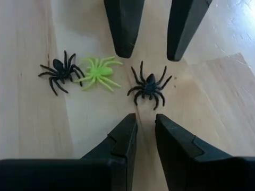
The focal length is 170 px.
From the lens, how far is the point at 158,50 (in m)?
0.129

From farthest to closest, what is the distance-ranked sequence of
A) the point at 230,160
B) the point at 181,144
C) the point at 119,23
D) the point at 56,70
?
the point at 56,70 → the point at 119,23 → the point at 181,144 → the point at 230,160

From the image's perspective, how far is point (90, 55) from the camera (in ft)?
0.420

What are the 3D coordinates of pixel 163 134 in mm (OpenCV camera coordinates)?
(19, 20, 89)

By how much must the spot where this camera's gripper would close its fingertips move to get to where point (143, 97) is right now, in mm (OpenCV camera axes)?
(-4, -17, 6)

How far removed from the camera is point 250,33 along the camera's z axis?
0.436 feet

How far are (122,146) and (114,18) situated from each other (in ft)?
0.246

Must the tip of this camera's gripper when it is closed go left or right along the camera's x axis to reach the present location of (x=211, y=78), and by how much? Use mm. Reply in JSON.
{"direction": "right", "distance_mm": 45}

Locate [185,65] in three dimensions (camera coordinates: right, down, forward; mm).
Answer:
(42, -22, 124)

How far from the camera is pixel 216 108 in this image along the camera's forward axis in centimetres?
11.2

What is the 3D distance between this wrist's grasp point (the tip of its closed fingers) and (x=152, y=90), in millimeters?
23

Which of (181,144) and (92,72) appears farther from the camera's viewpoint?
(92,72)

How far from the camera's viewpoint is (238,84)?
11.8 cm

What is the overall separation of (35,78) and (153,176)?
10.1cm

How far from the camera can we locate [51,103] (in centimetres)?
11.5

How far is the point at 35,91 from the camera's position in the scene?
0.118m

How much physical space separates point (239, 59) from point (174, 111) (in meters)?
0.065

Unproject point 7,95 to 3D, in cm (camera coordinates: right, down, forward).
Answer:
(-8.1, 0.0, 11.8)

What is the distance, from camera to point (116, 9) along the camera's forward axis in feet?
0.331

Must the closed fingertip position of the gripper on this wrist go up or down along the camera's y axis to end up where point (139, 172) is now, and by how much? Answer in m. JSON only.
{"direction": "down", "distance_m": 0.026}

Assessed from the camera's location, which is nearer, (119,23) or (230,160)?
(230,160)

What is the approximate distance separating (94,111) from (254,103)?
10.7cm

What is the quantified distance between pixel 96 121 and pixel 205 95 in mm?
74

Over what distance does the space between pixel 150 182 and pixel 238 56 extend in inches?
4.27

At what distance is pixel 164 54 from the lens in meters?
0.127

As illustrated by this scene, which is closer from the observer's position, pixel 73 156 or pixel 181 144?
pixel 181 144

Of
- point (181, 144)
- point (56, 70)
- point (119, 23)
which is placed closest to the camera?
point (181, 144)
